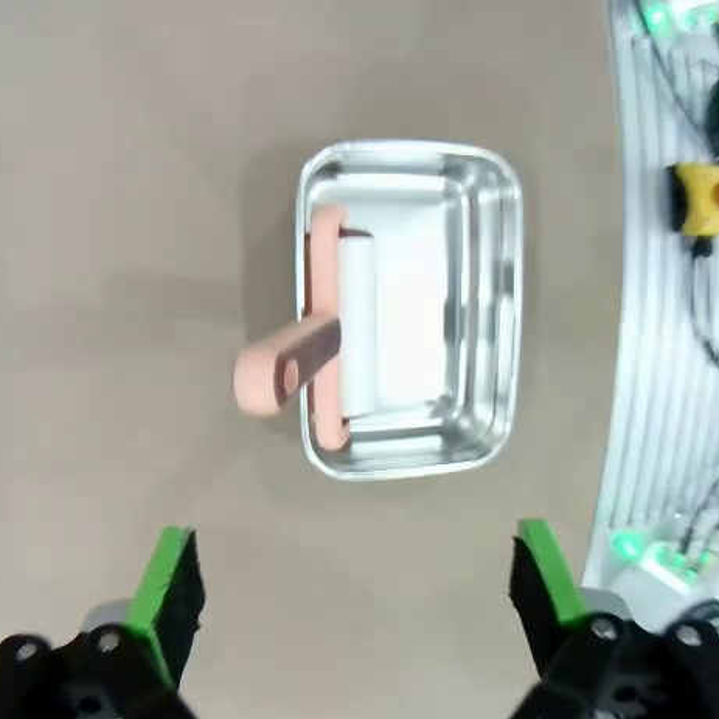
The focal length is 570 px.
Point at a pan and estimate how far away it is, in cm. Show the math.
Position in the image: (499, 309)
Edge pixels: (408, 140), (408, 477)
Apparent size = 477 - 140 = 337 px
Actual size: about 18.7 cm
Depth = focal length * actual size / apparent size = 570 * 18.7 / 337 = 31.6 cm
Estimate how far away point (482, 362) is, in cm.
35.6
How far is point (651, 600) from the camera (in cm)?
57.7
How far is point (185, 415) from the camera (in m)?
0.345
